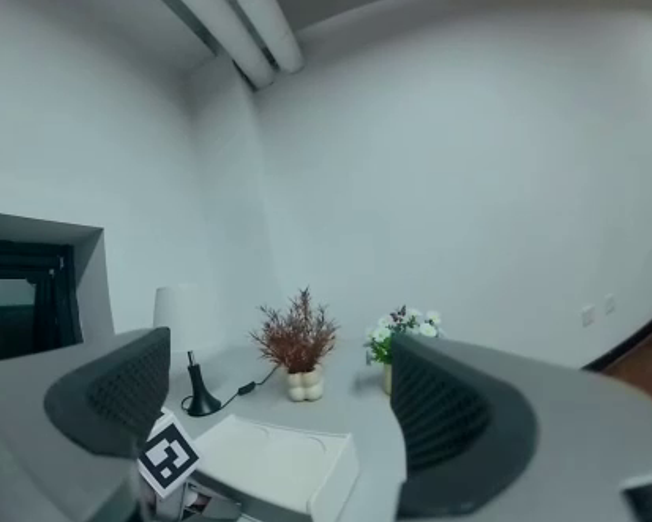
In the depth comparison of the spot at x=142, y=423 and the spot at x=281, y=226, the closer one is the spot at x=142, y=423.
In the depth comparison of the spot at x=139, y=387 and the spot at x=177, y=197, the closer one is the spot at x=139, y=387.
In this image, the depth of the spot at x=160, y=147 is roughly 0.906 meters.
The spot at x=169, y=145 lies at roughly 0.976 meters from the camera.
